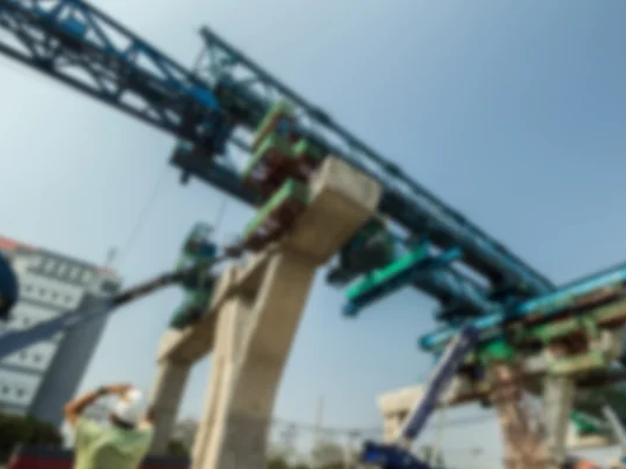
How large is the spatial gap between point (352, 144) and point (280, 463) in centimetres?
2539

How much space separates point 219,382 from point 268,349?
1.78m

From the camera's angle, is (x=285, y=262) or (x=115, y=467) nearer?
(x=115, y=467)

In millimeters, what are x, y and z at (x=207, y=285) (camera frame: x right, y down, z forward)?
(-3323, 1609, 14073)

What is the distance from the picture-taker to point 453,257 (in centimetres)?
1309

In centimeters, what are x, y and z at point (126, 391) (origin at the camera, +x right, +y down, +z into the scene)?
(-128, 107, 308)

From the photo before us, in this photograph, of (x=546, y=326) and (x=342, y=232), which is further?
(x=546, y=326)

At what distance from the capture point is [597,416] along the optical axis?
66.2 ft

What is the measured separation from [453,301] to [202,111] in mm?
12402

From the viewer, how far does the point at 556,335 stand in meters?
13.9

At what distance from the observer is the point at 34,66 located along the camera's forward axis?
13553mm

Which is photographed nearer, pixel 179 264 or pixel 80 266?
pixel 179 264

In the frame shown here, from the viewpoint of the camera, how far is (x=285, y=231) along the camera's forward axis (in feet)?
32.4

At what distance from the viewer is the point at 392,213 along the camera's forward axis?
16176 millimetres

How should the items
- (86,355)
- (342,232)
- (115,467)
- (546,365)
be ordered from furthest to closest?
1. (86,355)
2. (546,365)
3. (342,232)
4. (115,467)

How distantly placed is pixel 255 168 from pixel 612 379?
1487cm

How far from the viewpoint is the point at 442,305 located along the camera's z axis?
18.9 meters

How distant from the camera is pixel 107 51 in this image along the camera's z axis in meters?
14.1

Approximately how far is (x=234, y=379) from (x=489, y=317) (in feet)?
35.4

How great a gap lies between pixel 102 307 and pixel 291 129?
9141 millimetres

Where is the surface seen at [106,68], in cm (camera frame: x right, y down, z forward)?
(-657, -530, 1433)

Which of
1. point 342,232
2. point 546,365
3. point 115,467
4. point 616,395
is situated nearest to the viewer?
point 115,467

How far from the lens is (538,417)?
14.2 metres
